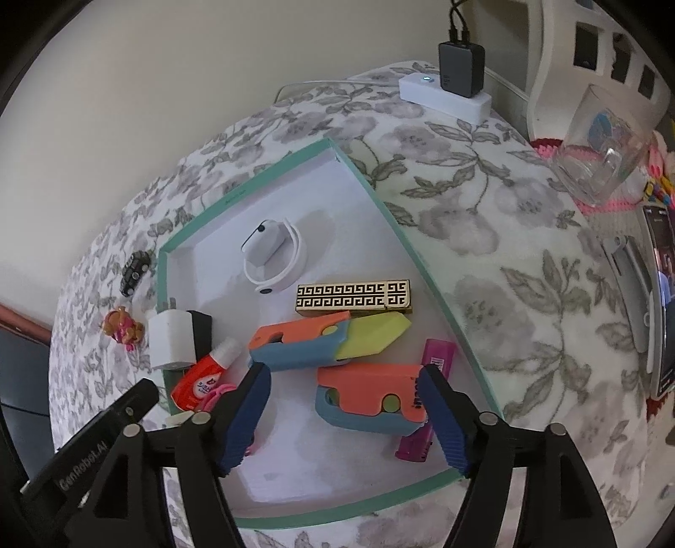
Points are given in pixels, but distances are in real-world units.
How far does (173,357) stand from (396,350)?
0.527 feet

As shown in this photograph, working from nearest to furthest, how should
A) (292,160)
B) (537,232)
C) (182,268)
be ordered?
(537,232) < (292,160) < (182,268)

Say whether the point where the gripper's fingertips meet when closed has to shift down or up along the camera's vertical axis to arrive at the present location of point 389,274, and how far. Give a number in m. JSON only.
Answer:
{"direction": "up", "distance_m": 0.053}

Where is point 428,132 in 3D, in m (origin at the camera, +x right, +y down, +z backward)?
(0.094, -0.179, -0.230)

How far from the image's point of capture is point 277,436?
0.170 meters

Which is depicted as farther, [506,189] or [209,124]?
[209,124]

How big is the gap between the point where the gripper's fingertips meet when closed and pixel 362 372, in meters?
0.020

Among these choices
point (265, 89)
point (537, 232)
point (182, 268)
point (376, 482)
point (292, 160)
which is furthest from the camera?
point (265, 89)

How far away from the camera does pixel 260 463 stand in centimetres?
16.5

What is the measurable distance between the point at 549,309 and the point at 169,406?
313mm

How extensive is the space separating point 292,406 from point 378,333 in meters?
0.085

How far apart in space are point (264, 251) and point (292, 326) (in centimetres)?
7.5

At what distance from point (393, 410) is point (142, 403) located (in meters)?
0.149

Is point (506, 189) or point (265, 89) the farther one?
point (265, 89)

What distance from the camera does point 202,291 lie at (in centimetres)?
23.8

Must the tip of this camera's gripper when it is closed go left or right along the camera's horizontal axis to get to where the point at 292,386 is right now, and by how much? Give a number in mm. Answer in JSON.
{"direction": "left", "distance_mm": 38}

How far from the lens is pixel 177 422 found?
154 mm

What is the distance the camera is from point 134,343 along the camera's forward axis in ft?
0.830

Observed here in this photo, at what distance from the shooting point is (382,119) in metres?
0.255

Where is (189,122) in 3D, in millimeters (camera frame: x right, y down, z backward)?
(-288, -329, -344)

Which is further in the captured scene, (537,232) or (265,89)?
(265,89)

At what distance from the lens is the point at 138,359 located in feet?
0.804

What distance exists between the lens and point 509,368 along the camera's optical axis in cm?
14.4

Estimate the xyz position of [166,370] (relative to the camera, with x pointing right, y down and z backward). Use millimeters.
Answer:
(-159, 66, -188)

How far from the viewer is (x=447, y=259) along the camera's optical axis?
182 millimetres

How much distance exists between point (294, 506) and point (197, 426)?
143mm

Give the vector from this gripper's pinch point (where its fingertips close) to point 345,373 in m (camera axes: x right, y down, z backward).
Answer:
(0.001, 0.009, -0.020)
